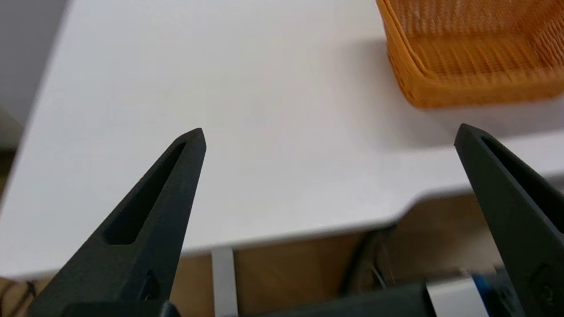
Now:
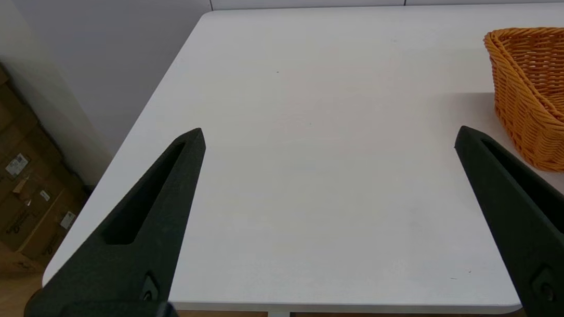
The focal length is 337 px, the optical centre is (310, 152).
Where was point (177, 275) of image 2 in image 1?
hidden
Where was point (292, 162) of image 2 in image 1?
[213, 122]
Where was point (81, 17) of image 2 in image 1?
out of view
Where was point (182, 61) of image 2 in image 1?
[77, 18]
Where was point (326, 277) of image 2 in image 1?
[254, 220]
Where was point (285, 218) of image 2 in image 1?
[214, 175]
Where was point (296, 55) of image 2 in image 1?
[203, 4]
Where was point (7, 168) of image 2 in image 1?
out of view
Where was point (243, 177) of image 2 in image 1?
[169, 143]
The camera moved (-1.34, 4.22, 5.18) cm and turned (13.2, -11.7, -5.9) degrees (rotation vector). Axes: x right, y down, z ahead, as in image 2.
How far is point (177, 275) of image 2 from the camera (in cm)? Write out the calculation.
Match in image 1: hidden, so can't triangulate
Depth ≈ 28.3 cm
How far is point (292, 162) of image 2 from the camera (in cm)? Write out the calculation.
Match in image 1: (213, 122)
Lens distortion: small
Without the rotation = (213, 122) rotated by (-13.2, 11.7, 5.9) degrees = (284, 194)
Disparity in y = 194 - 162 = 32 px
Pixels from centre = 194 - 152 = 42 px
Depth = (focal length × move down - pixels from centre × move ahead) / disparity = (337 × 4.22 - 42 × 5.18) / 32 = (1422.14 - 217.56) / 32 = 1204.58 / 32 = 37.6 cm
